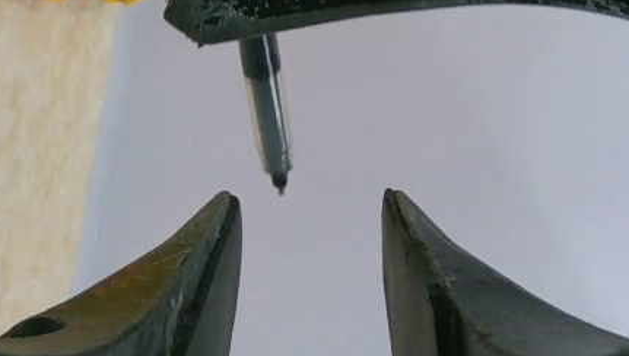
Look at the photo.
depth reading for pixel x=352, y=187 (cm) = 67.4
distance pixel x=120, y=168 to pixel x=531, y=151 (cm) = 43.9
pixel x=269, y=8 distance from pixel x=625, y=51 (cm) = 58.5
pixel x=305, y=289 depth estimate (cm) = 69.8
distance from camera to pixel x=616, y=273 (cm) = 65.1
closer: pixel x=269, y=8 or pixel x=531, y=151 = pixel x=269, y=8
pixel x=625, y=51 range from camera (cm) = 61.5
